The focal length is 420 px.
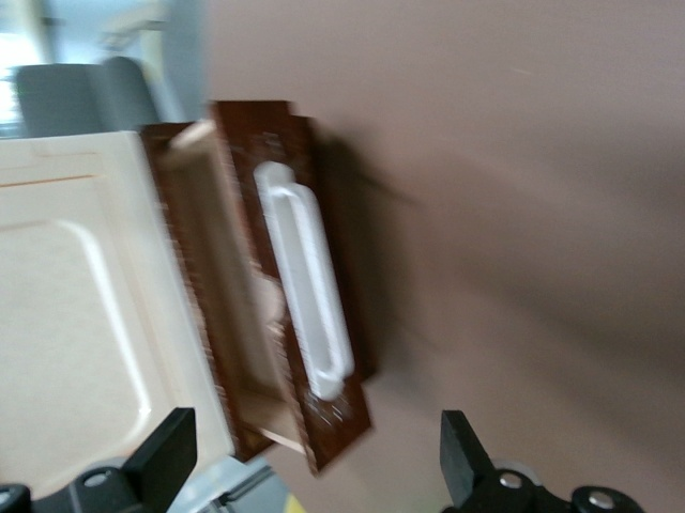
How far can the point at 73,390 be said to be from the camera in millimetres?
346

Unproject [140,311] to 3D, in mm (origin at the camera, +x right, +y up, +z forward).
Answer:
(-188, -45, 380)

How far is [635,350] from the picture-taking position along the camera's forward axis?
0.33 metres

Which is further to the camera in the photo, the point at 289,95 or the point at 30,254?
the point at 289,95

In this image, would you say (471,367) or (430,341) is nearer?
(471,367)

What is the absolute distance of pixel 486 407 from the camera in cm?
45.4

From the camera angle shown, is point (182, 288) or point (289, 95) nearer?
point (182, 288)

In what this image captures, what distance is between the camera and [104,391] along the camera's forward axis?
1.180 ft

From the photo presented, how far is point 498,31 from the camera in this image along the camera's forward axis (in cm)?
32.5

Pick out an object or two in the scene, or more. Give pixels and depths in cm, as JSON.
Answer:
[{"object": "white bar handle", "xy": [305, 289], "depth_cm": 35.9}]

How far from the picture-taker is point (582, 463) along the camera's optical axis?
394 millimetres

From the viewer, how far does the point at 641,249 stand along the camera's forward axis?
0.999 feet

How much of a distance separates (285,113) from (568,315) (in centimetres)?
32.4

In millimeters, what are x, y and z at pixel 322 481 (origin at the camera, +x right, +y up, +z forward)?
(-44, -423, 797)

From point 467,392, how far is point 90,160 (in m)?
0.44

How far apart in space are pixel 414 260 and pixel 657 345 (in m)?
0.23

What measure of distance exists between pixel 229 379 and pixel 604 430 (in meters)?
0.36

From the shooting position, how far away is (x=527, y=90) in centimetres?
32.4
